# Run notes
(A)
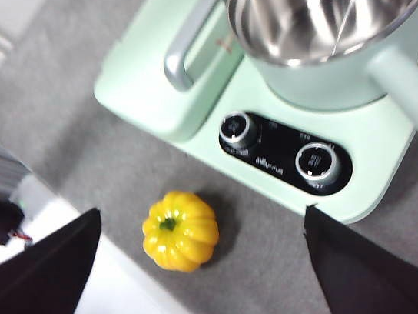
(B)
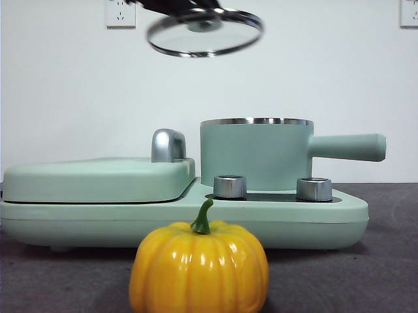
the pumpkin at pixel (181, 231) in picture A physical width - 84 mm
